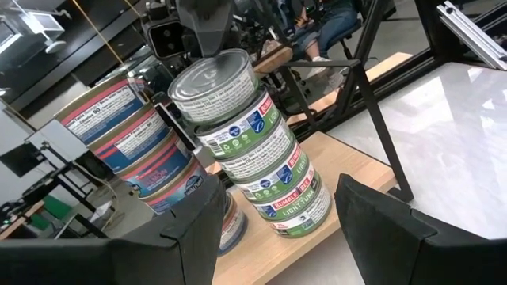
Prompt: How far do the fingertips need to slide left or right to match up with the tilted top tin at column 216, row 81?
(a) left by 4.5 cm (b) right by 4.5 cm
Response: (a) left by 4.5 cm

Prompt: Depth reading at the tilted top tin?
(a) 10.3 cm (b) 22.2 cm (c) 32.6 cm (d) 15.1 cm
Response: (b) 22.2 cm

Prompt: My camera shows the tilted top tin; should I move up or down in this frame to point straight at it?
(a) down (b) up
Response: (b) up

